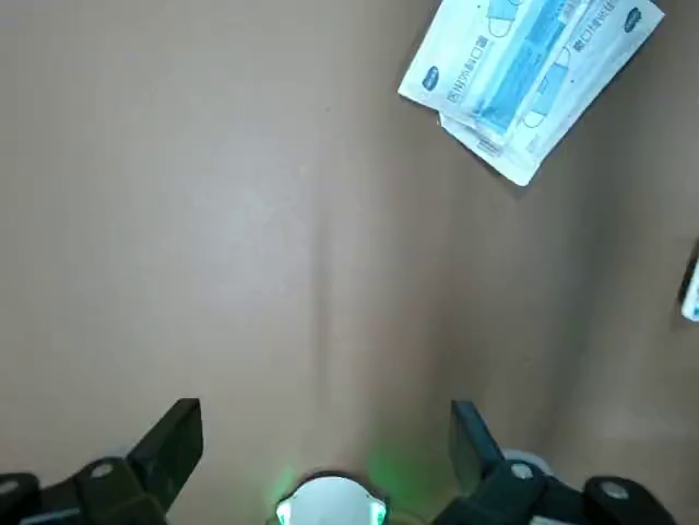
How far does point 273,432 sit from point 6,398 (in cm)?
41.2

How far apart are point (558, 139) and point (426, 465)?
0.553 m

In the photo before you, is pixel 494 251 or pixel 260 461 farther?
pixel 260 461

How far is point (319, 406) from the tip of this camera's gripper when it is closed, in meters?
0.546

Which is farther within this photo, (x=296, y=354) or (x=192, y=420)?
(x=296, y=354)

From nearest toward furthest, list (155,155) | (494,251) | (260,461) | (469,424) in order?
1. (469,424)
2. (155,155)
3. (494,251)
4. (260,461)

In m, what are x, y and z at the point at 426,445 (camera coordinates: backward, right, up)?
(-0.709, 0.126, -0.297)

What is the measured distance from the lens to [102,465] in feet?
0.318

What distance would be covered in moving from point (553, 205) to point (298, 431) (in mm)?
516

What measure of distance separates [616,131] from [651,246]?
0.584ft

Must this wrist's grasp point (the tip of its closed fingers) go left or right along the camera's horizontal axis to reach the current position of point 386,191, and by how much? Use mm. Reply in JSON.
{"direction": "right", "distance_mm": 54}

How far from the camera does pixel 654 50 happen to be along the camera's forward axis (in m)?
0.506

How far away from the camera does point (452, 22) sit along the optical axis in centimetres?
48.1

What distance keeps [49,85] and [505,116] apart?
0.543 metres

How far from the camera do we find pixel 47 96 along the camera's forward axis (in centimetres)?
50.0

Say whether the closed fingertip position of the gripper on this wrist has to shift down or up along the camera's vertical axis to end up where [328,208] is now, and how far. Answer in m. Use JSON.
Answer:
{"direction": "up", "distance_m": 0.130}

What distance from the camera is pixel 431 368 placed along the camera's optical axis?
2.148ft

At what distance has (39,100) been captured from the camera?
0.501 m

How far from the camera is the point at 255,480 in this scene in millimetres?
723

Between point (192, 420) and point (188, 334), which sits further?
point (188, 334)

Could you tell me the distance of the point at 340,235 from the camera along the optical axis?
57.5 centimetres

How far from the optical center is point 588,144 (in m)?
0.543

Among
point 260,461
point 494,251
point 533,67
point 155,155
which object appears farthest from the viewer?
point 260,461

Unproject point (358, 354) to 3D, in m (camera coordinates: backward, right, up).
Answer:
(-0.642, 0.011, -0.131)

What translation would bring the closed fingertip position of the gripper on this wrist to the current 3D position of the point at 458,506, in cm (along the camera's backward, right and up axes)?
(7.9, 2.8, 0.7)

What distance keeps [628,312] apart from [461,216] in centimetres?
30.8

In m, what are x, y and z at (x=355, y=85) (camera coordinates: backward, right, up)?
(-0.509, 0.005, 0.220)
